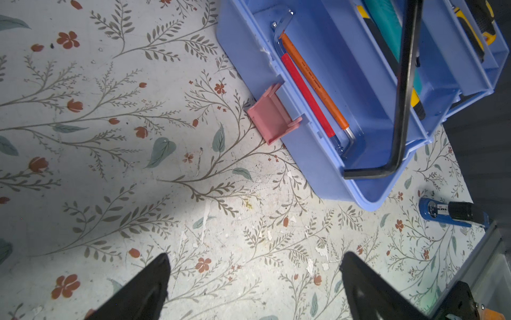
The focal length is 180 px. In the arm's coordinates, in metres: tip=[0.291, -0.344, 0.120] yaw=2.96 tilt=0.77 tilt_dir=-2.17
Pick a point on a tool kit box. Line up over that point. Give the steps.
Tool kit box: at (323, 49)
Going straight down, the gripper lands at: (217, 234)
Gap right in the image ≈ 0.141 m
Gap up in the image ≈ 0.236 m
Image right, in the arm's axes = (cos(yaw), sin(yaw)) = (cos(2.96), sin(2.96)) = (-0.984, 0.181)
Image up, in the arm's axes = (-sin(yaw), cos(yaw)) = (-0.181, -0.984)
Move = gap right × image right + gap up × image up = 0.141 × (-0.984, 0.181) + 0.236 × (-0.181, -0.984) = (-0.181, -0.207) m
Target = tip + move = (0.291, -0.344) + (-0.181, -0.207) = (0.110, -0.551) m
Distance to move = √((-0.181)² + (-0.207)²) = 0.275 m
Already lined up (within 0.02 m)? 0.275 ≥ 0.02, so no
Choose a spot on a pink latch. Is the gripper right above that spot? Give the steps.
Pink latch: at (268, 115)
Going straight down, the gripper lands at: (217, 234)
Gap right in the image ≈ 0.046 m
Gap up in the image ≈ 0.120 m
Image right, in the arm's axes = (cos(yaw), sin(yaw)) = (cos(2.96), sin(2.96)) = (-0.984, 0.181)
Image up, in the arm's axes = (-sin(yaw), cos(yaw)) = (-0.181, -0.984)
Move = gap right × image right + gap up × image up = 0.046 × (-0.984, 0.181) + 0.120 × (-0.181, -0.984) = (-0.067, -0.110) m
Target = tip + move = (0.291, -0.344) + (-0.067, -0.110) = (0.224, -0.454) m
Distance to move = √((-0.067)² + (-0.110)²) = 0.129 m
Lined up (within 0.02 m)? 0.129 ≥ 0.02, so no
